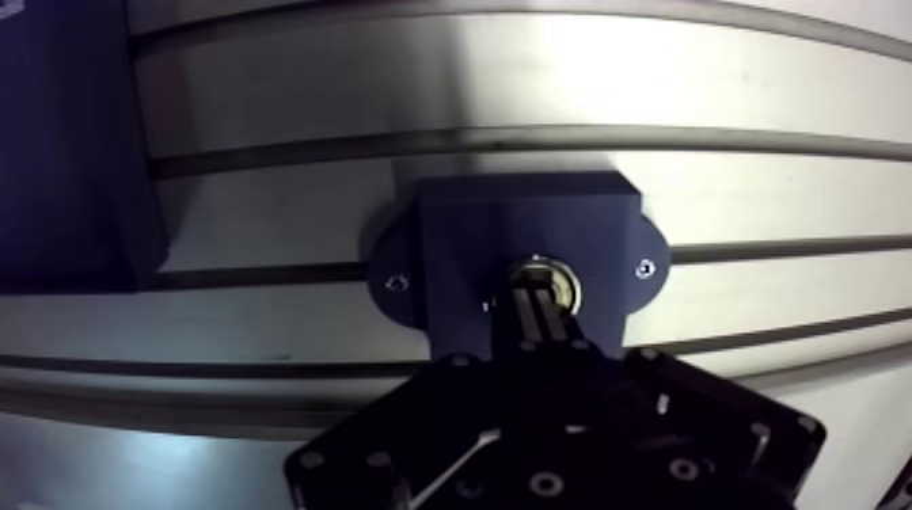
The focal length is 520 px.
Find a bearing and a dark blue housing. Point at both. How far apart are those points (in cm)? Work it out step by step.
Bearing: at (562, 282), depth ≈ 17.3 cm
Dark blue housing: at (468, 238), depth ≈ 17.1 cm
Offset in the image plane ≈ 3.5 cm
Depth offset = 17.3 − 17.1 = 0.2 cm
Distance = √(offset in the image plane² + depth offset²) = √(3.5² + 0.2²) = 3.5 cm
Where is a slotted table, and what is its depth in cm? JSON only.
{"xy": [760, 121], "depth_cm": 17.3}
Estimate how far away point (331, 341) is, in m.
0.220
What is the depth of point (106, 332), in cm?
22.0
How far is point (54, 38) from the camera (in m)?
0.149
